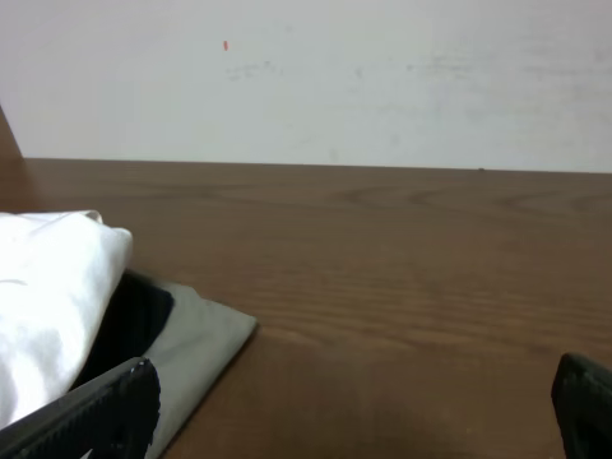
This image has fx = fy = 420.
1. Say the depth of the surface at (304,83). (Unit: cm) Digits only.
56.9
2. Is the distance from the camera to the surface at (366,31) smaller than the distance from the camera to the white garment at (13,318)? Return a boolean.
False
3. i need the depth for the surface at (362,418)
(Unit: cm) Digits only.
26.6
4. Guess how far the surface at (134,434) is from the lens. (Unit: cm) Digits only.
9.0
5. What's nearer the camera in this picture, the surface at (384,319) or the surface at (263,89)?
surface at (384,319)
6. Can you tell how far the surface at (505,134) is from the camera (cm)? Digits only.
55.6
